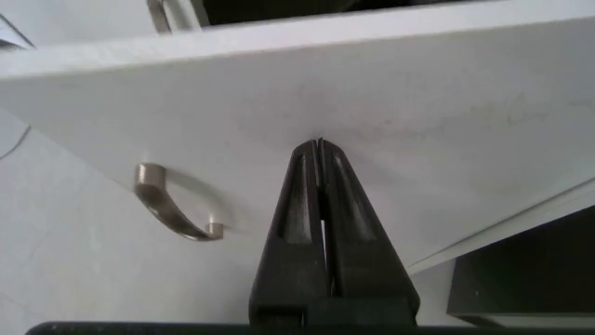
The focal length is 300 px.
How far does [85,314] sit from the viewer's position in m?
0.789

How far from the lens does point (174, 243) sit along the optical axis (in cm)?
84.6

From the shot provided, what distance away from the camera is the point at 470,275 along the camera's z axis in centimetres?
77.0

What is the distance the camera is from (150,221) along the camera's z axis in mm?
862

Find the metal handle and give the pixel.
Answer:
(177, 209)
